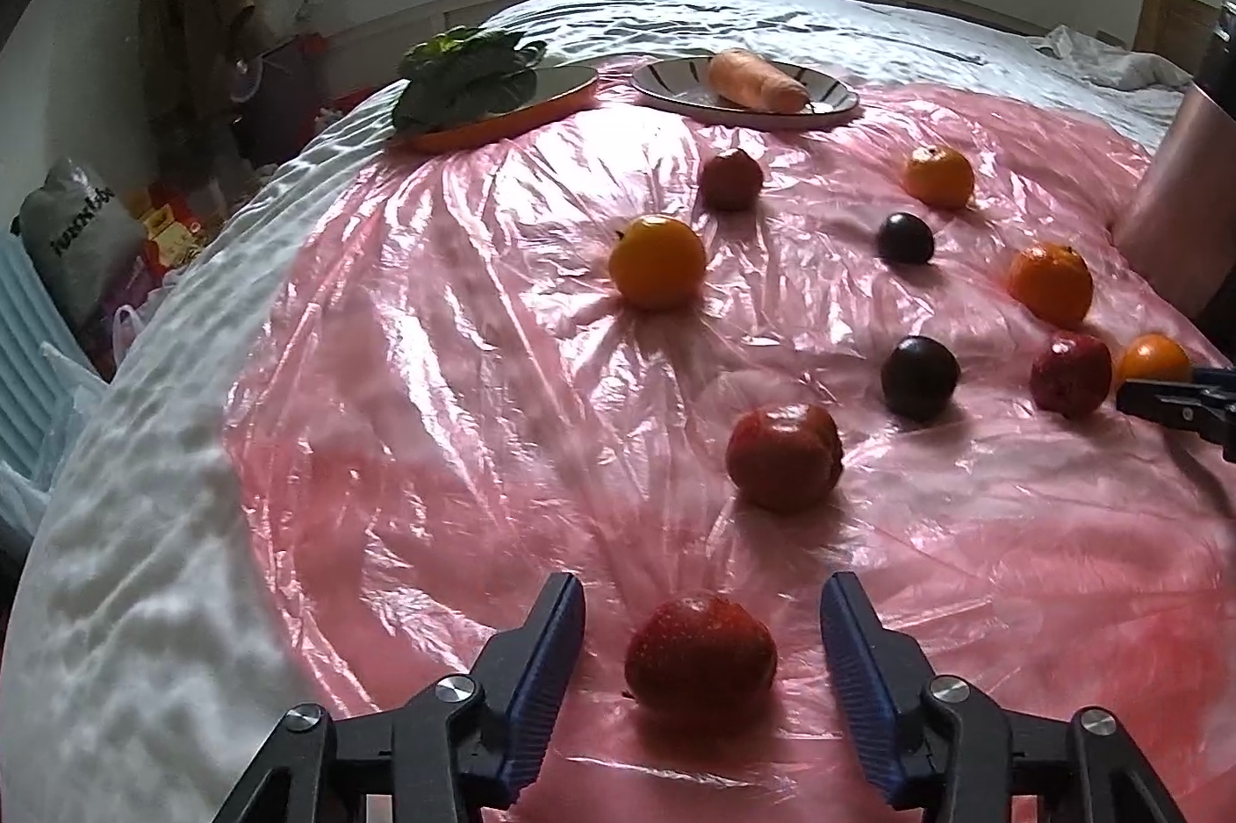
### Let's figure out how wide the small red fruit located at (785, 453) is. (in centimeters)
3.1

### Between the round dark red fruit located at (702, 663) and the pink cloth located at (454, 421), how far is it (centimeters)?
10.9

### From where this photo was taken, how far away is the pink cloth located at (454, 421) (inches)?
6.2

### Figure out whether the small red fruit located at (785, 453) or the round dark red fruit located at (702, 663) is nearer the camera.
round dark red fruit

